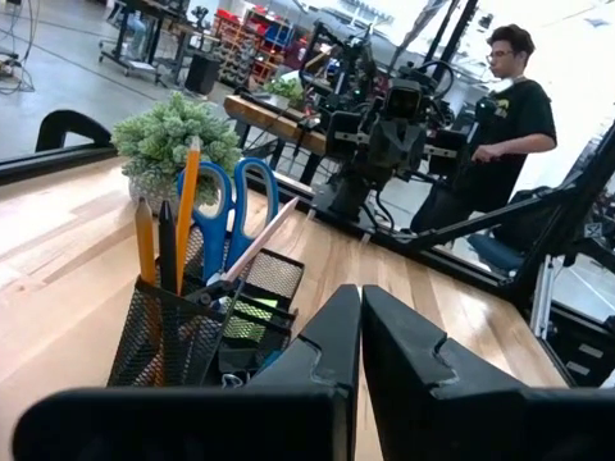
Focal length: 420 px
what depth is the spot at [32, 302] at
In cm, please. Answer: Its depth is about 32.3 centimetres.
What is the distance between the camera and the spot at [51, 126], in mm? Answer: I'd estimate 614 millimetres.
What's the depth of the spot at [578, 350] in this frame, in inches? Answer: I'd estimate 29.8 inches.
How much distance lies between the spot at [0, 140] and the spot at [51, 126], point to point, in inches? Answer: Estimated: 93.1 inches.
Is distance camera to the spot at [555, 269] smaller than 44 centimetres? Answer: No
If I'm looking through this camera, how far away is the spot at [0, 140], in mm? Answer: The camera is 2480 millimetres from the spot at [0, 140].
